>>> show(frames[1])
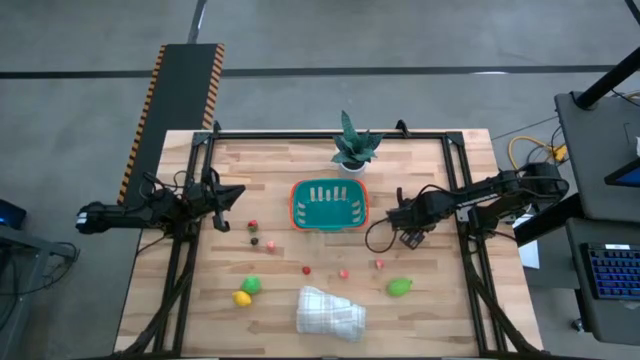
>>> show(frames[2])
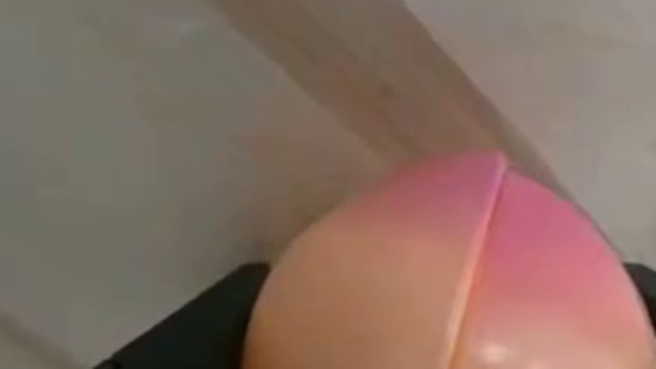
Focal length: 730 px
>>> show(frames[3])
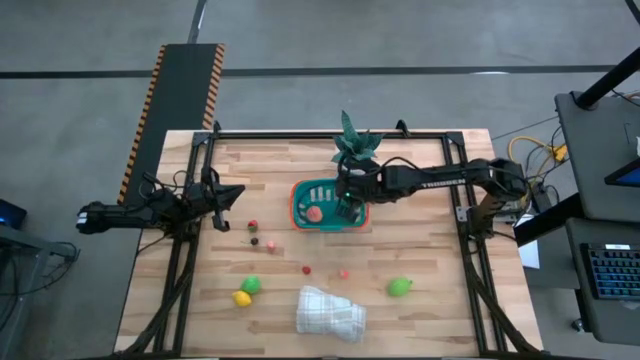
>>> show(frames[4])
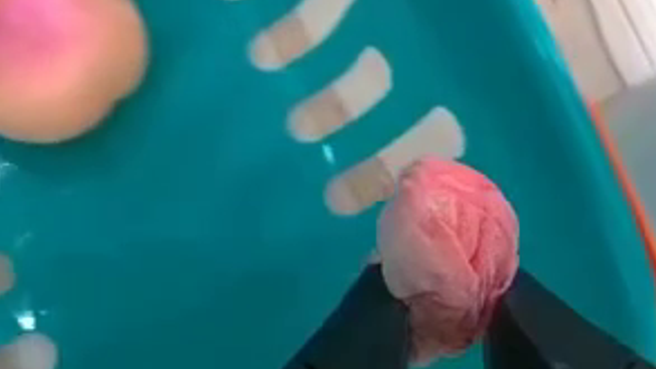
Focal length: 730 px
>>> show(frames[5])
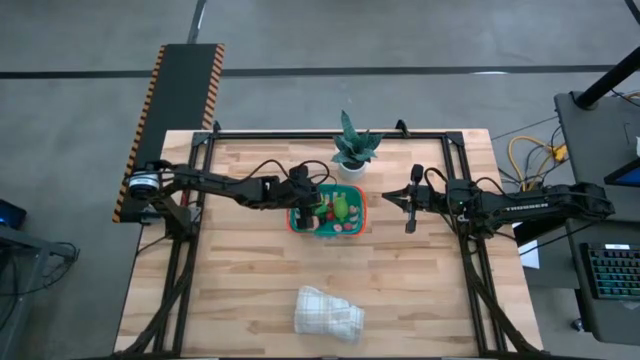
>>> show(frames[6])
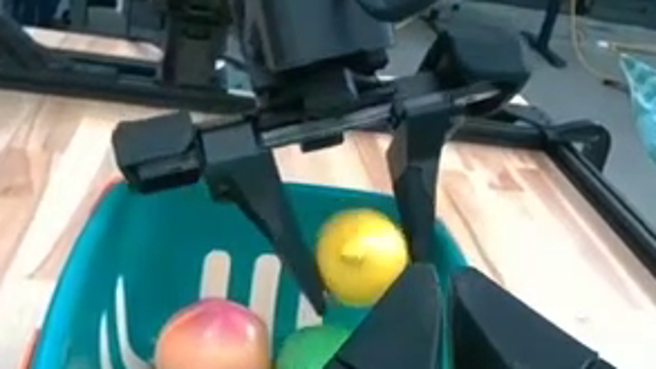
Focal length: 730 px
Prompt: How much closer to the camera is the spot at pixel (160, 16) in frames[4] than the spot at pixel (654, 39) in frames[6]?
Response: 428.2 cm

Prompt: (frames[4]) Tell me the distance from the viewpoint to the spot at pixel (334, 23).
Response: approximately 21.2 cm

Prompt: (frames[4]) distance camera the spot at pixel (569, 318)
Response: approximately 8.4 cm

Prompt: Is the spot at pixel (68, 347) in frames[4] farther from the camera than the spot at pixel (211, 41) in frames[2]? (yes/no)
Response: yes

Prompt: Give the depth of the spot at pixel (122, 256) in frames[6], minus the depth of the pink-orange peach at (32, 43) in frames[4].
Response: 23.6 cm

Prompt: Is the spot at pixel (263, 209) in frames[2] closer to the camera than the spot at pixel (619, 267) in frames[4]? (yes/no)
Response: yes

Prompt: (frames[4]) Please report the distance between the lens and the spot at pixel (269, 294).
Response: approximately 22.2 cm

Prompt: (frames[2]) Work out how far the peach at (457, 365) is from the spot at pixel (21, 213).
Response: approximately 7.0 cm

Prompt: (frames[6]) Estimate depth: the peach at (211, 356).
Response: approximately 39.9 cm

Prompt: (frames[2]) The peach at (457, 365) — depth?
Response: approximately 7.9 cm

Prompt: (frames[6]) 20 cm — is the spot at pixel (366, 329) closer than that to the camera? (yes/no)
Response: yes

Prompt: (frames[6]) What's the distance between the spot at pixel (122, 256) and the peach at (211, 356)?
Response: approximately 7.7 cm

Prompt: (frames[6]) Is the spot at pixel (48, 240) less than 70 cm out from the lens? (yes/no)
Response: yes

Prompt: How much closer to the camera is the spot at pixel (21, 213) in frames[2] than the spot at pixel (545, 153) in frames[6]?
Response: 78.7 cm

